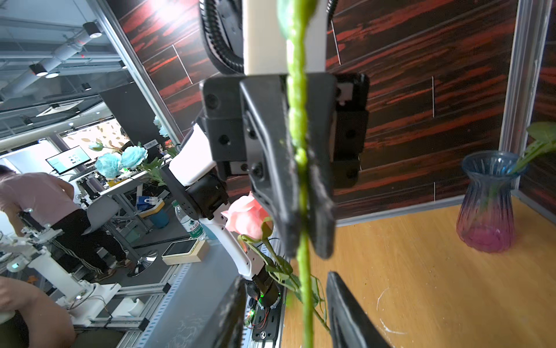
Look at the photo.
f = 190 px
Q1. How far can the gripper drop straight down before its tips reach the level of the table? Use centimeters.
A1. 45.9cm

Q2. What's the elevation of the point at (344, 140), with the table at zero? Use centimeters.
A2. 49.3cm

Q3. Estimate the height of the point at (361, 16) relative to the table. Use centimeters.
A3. 57.7cm

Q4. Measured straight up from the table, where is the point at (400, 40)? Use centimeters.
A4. 49.3cm

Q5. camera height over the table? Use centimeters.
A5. 54.1cm

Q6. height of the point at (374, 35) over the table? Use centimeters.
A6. 52.5cm

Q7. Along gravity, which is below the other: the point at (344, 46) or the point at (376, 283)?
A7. The point at (376, 283)

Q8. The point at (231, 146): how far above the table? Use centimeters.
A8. 51.3cm

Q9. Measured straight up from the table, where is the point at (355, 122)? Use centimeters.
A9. 50.0cm

